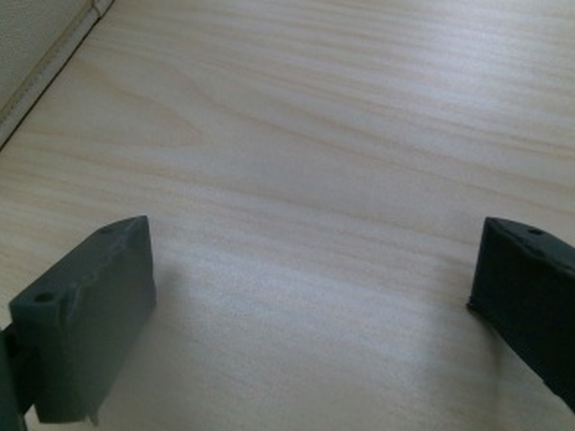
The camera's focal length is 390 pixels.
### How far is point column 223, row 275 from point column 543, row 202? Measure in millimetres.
98 mm.

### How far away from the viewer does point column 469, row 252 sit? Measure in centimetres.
11.1 cm.

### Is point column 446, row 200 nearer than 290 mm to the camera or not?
Yep.

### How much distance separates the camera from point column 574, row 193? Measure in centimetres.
12.1 cm.

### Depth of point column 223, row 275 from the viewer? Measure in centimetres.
10.6 cm.

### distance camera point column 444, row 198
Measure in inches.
4.7 in.

